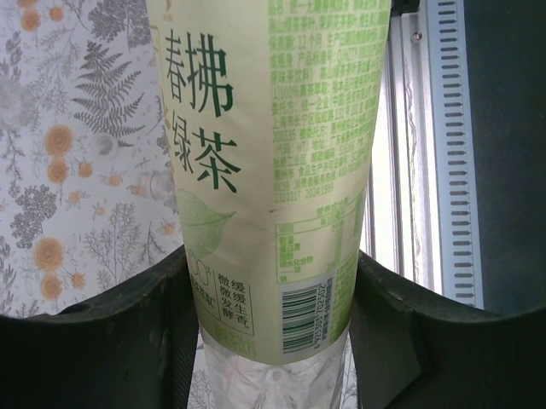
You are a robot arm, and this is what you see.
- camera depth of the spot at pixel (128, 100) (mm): 424
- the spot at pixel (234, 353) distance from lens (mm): 105
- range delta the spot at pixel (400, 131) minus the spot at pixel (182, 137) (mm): 300
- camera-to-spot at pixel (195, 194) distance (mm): 83
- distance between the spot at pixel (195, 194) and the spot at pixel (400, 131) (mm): 349
